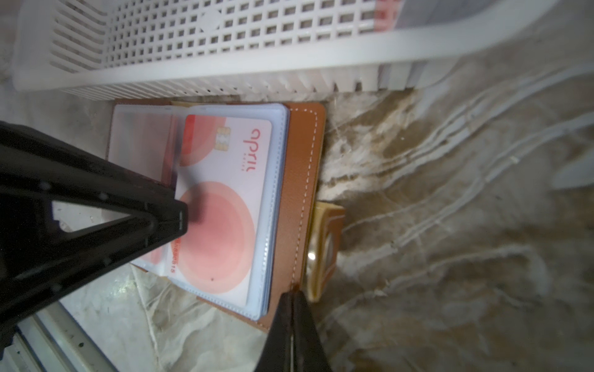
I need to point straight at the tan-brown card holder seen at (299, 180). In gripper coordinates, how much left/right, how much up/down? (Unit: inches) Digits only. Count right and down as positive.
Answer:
[0.2, -1.9]
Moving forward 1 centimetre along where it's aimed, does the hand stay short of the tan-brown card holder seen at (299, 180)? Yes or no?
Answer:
Yes
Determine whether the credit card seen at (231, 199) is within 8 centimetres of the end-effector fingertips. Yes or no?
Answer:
Yes
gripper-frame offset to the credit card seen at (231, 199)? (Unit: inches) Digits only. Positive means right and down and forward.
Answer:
[-1.1, -1.4, 1.0]
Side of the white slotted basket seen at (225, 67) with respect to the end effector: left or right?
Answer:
left
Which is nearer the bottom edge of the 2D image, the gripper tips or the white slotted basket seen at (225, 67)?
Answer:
The gripper tips
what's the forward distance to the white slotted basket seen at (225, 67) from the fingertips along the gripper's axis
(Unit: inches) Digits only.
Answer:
0.6
